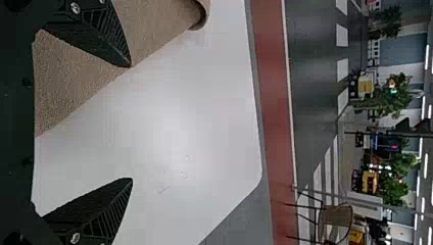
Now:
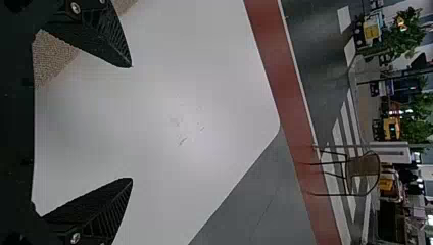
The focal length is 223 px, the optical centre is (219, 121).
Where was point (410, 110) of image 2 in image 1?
[388, 167]
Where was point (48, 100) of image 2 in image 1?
[39, 141]
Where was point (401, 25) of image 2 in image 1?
[392, 87]
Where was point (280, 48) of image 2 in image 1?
[278, 86]
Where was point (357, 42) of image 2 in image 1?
[351, 93]
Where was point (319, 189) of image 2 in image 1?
[290, 230]
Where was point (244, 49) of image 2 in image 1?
[243, 100]
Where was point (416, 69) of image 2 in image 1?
[399, 131]
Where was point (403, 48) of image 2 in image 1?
[391, 108]
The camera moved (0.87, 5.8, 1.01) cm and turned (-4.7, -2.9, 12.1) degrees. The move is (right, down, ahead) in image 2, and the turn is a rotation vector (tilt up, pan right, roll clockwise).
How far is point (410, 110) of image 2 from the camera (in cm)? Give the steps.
Same point in image 1: (388, 167)
Lens distortion: small
With the camera's turn undone = (388, 167) rotated by (4.7, 2.9, -12.1) degrees = (409, 111)
Parallax in x = 409 - 410 = -1 px, too small to triangulate
Estimated depth ≈ 993.1 cm
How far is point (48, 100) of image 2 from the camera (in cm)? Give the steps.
Same point in image 1: (39, 141)
Lens distortion: small
With the camera's turn undone = (39, 141) rotated by (4.7, 2.9, -12.1) degrees = (64, 157)
Parallax in y = 157 - 100 = 57 px
Pixels from centre = 157 - 121 = 36 px
Depth = (focal length · move down - pixels from centre · move ahead) / parallax = (223 · 5.8 - 36 · 1.01) / 57 = (1293.4 - 36.36) / 57 = 1257.04 / 57 = 22.1 cm
